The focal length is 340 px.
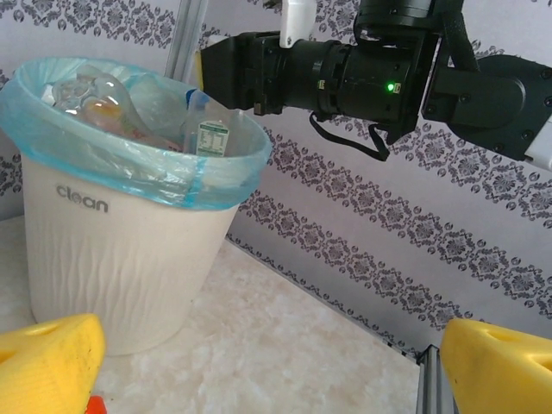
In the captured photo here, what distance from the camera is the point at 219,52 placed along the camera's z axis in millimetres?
283

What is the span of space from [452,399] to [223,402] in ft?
1.314

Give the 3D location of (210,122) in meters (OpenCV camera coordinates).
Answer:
(-0.084, -0.122, 0.473)

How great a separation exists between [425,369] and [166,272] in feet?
1.732

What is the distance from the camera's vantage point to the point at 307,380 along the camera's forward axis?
497mm

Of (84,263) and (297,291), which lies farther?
(297,291)

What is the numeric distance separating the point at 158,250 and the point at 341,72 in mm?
235

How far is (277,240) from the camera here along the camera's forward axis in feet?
2.492

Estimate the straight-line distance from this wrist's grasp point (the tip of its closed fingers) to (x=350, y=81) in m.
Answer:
0.220

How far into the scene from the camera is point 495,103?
0.217 metres

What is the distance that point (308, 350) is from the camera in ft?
1.801

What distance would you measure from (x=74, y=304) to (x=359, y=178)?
497 millimetres

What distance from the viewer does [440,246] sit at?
24.11 inches

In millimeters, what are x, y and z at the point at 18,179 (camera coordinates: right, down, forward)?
(-417, -50, 556)

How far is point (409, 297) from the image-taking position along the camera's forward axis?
0.665 m

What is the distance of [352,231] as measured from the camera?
67.8cm

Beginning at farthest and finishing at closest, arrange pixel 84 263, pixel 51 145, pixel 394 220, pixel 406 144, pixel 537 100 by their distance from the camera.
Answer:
pixel 394 220 → pixel 406 144 → pixel 84 263 → pixel 51 145 → pixel 537 100

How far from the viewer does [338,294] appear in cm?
73.1

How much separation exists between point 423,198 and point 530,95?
1.328 ft

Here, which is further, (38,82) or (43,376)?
(38,82)

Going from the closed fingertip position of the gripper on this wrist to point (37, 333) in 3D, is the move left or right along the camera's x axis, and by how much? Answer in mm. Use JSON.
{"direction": "left", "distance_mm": 55}

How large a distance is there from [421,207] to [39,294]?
59.1 cm

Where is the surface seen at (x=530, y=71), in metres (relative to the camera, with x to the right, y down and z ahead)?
(0.165, -0.088, 0.213)

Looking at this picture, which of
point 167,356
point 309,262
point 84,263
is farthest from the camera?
point 309,262

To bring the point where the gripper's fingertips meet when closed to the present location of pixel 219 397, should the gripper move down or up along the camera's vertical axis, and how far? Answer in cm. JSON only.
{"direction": "down", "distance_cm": 20.4}

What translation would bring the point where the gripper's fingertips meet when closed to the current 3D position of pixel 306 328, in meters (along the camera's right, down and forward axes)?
(0.063, 0.172, 0.496)
